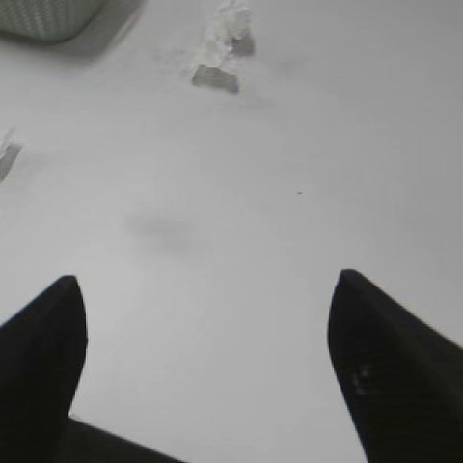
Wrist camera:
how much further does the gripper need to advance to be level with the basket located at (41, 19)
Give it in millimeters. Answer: Roughly 360 millimeters.
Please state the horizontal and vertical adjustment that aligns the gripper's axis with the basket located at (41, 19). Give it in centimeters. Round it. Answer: The alignment correction needed for the basket located at (41, 19) in the gripper's frame is 14 centimeters left and 5 centimeters up.
